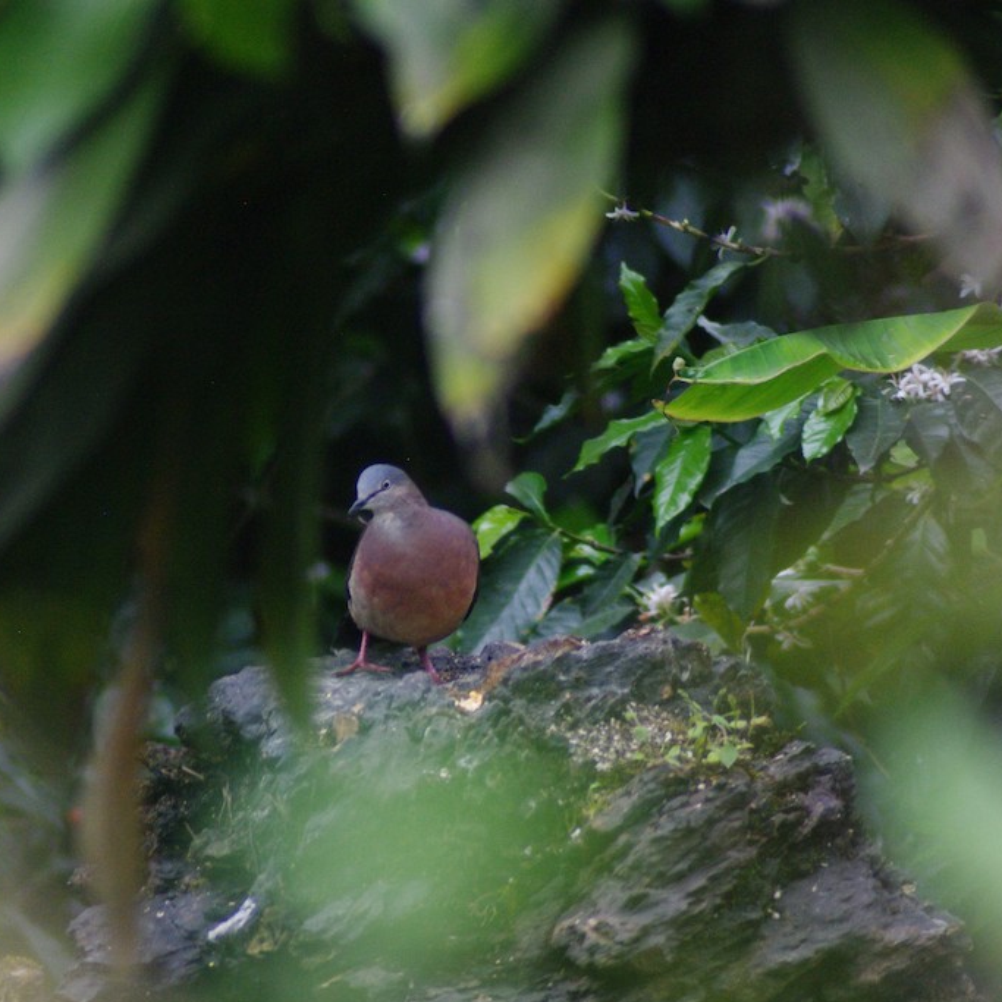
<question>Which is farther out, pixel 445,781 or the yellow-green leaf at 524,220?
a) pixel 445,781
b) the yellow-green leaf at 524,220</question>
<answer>a)</answer>
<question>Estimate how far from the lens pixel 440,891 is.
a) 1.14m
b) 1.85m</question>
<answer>b)</answer>
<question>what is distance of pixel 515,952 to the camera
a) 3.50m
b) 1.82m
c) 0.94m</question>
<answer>b)</answer>
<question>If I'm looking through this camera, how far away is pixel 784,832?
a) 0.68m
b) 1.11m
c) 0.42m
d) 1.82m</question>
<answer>d)</answer>
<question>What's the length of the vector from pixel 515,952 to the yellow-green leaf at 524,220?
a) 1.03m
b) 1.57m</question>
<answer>a)</answer>
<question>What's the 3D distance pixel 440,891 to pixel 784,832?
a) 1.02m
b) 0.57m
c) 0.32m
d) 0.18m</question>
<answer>c)</answer>
